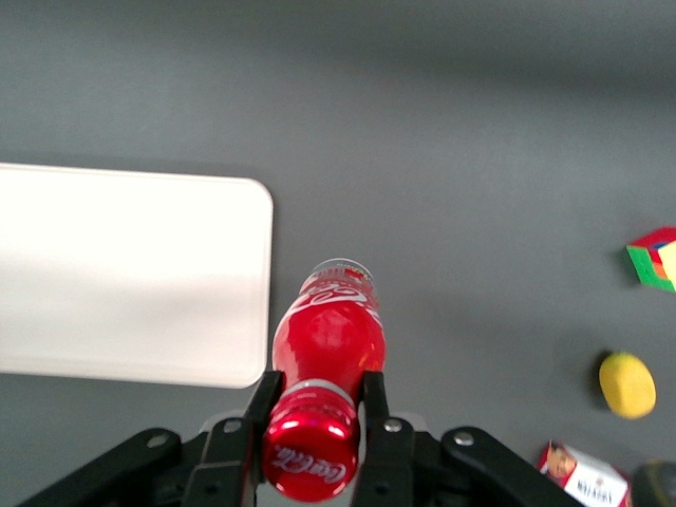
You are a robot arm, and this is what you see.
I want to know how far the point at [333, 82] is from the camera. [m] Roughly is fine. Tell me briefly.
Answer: 0.47 m.
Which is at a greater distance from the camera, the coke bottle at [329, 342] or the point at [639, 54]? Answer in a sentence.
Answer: The point at [639, 54] is further away.
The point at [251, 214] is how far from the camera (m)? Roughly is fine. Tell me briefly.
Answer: Approximately 0.49 m.
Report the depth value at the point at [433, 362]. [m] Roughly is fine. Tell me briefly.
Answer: Roughly 0.51 m.
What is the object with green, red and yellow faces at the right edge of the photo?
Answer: It looks like a puzzle cube.
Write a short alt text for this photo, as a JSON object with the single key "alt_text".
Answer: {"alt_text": "A black robot gripper holding a red bottle above a grey surface, with a white tray and a few small objects nearby."}
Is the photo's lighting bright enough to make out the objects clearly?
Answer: Yes, bright enough
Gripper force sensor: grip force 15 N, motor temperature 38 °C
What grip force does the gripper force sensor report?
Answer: 15 N
